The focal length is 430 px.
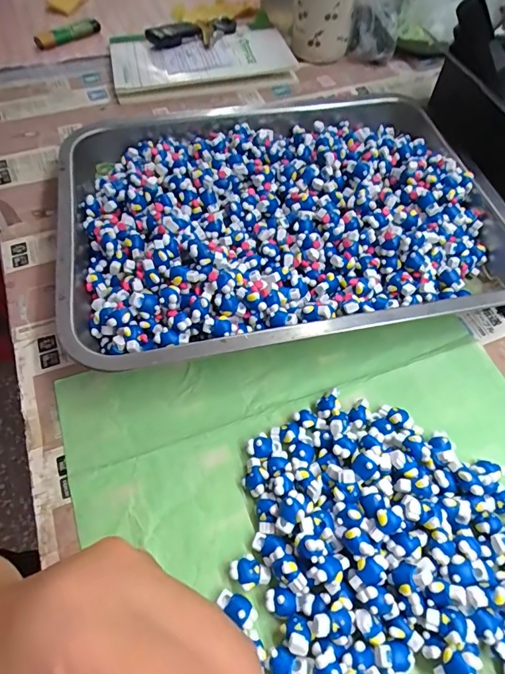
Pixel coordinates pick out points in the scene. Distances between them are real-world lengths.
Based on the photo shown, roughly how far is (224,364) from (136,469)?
0.092 m

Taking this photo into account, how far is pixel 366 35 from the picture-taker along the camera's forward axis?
1.542 ft

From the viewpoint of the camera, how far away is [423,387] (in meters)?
0.299

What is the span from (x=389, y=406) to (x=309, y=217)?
0.154 m

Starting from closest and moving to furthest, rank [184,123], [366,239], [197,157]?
[366,239], [197,157], [184,123]

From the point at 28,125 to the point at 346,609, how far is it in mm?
506

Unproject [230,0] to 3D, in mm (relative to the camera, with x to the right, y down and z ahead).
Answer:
(-29, -457, 583)

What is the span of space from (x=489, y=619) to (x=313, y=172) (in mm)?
316

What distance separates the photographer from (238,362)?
0.308 m

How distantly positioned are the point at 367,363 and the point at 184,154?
232mm

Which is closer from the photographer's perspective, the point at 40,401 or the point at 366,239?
the point at 40,401

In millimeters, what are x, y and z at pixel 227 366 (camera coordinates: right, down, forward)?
(-18, 21, 307)

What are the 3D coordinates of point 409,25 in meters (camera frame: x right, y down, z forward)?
(0.175, -0.347, 0.476)

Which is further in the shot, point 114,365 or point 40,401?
point 40,401

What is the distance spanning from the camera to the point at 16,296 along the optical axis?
34.1 cm

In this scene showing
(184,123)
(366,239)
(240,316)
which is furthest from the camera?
(184,123)

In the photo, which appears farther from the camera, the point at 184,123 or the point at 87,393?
the point at 184,123

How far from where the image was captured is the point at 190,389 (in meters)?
0.298

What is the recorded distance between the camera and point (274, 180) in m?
0.359

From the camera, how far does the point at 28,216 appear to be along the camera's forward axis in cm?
39.2

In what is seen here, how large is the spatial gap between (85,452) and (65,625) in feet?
0.574

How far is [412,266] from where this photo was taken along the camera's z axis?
31.9cm

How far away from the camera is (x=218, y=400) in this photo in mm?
294
